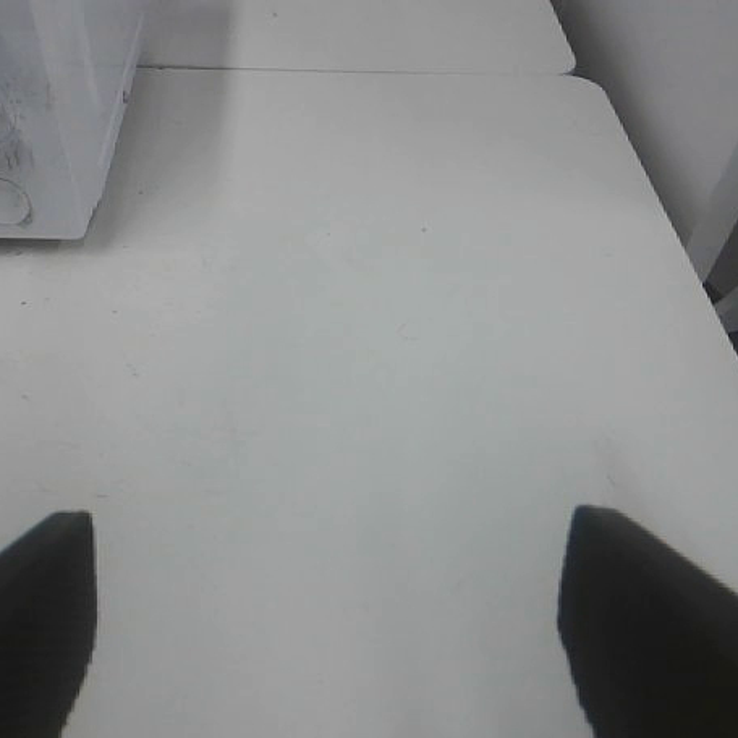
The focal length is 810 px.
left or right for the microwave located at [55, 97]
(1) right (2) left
2
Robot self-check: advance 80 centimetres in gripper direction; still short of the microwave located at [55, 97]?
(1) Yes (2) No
2
